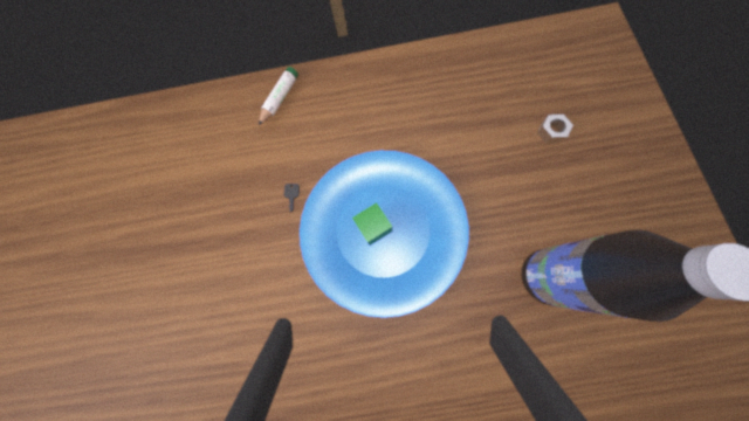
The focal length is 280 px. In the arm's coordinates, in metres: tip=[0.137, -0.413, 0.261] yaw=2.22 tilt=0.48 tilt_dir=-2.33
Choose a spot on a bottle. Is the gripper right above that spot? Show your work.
Bottle: at (636, 275)
Spot straight below the gripper: (394, 302)
Offset right in the image ≈ 0.164 m
Offset up in the image ≈ 0.025 m
Image right, in the arm's axes = (cos(yaw), sin(yaw)) = (cos(2.22), sin(2.22)) = (-0.605, 0.797)
Image up, in the arm's axes = (-sin(yaw), cos(yaw)) = (-0.797, -0.605)
Move = offset right · image right + offset up · image up = 0.164 · (-0.605, 0.797) + 0.025 · (-0.797, -0.605) = (-0.119, 0.116) m
New position = tip + move = (0.137, -0.413) + (-0.119, 0.116) = (0.018, -0.297) m
Distance to move = √((-0.119)² + 0.116²) = 0.166 m
Lined up (within 0.02 m)? 0.166 ≥ 0.02, so no
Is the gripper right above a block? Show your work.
Block: at (372, 223)
Spot straight below the gripper: (394, 302)
Offset right in the image ≈ -0.023 m
Offset up in the image ≈ 0.089 m
Image right, in the arm's axes = (cos(yaw), sin(yaw)) = (cos(2.22), sin(2.22)) = (-0.605, 0.797)
Image up, in the arm's axes = (-sin(yaw), cos(yaw)) = (-0.797, -0.605)
Move = offset right · image right + offset up · image up = -0.023 · (-0.605, 0.797) + 0.089 · (-0.797, -0.605) = (-0.057, -0.072) m
New position = tip + move = (0.137, -0.413) + (-0.057, -0.072) = (0.080, -0.485) m
Distance to move = √((-0.057)² + (-0.072)²) = 0.092 m
Lined up (within 0.02 m)? 0.092 ≥ 0.02, so no
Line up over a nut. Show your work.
Nut: at (558, 125)
Spot straight below the gripper: (394, 302)
Offset right in the image ≈ 0.226 m
Offset up in the image ≈ 0.223 m
Image right, in the arm's axes = (cos(yaw), sin(yaw)) = (cos(2.22), sin(2.22)) = (-0.605, 0.797)
Image up, in the arm's axes = (-sin(yaw), cos(yaw)) = (-0.797, -0.605)
Move = offset right · image right + offset up · image up = 0.226 · (-0.605, 0.797) + 0.223 · (-0.797, -0.605) = (-0.314, 0.045) m
New position = tip + move = (0.137, -0.413) + (-0.314, 0.045) = (-0.177, -0.368) m
Distance to move = √((-0.314)² + 0.045²) = 0.317 m
Lined up to begin with (within 0.02 m)? 0.317 ≥ 0.02, so no
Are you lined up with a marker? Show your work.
Marker: at (277, 94)
Spot straight below the gripper: (394, 302)
Offset right in the image ≈ -0.160 m
Offset up in the image ≈ 0.289 m
Image right, in the arm's axes = (cos(yaw), sin(yaw)) = (cos(2.22), sin(2.22)) = (-0.605, 0.797)
Image up, in the arm's axes = (-sin(yaw), cos(yaw)) = (-0.797, -0.605)
Move = offset right · image right + offset up · image up = -0.160 · (-0.605, 0.797) + 0.289 · (-0.797, -0.605) = (-0.134, -0.302) m
New position = tip + move = (0.137, -0.413) + (-0.134, -0.302) = (0.003, -0.715) m
Distance to move = √((-0.134)² + (-0.302)²) = 0.330 m
Lined up (within 0.02 m)? 0.330 ≥ 0.02, so no
